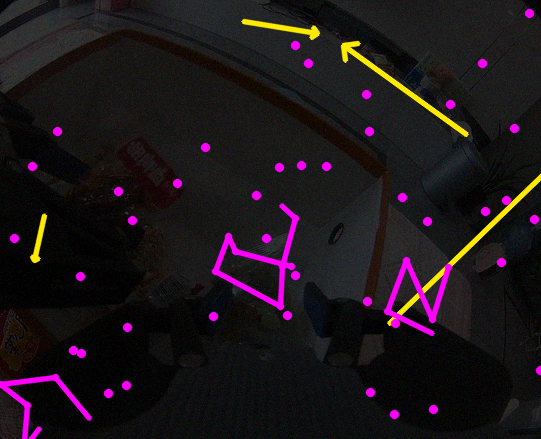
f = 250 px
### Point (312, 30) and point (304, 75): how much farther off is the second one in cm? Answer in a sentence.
Point (304, 75) sits deeper in the scene than point (312, 30), by 23.3 cm.

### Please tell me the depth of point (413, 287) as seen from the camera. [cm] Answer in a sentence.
The estimated depth of point (413, 287) from the camera is 30.2 cm.

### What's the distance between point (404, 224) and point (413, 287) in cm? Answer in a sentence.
The straight-line distance between point (404, 224) and point (413, 287) is 10.1 cm.

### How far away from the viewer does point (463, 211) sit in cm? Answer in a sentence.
From the lens, point (463, 211) is about 138.3 cm away.

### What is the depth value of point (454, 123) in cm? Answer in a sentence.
The picture puts point (454, 123) at a depth of 109.6 cm.

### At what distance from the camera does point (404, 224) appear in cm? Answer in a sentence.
The depth of point (404, 224) is 35.1 cm.

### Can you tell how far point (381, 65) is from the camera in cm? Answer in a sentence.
The depth of point (381, 65) is 109.9 cm.

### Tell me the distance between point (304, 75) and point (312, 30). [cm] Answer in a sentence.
As the crow flies, point (304, 75) to point (312, 30) is 29.0 cm.

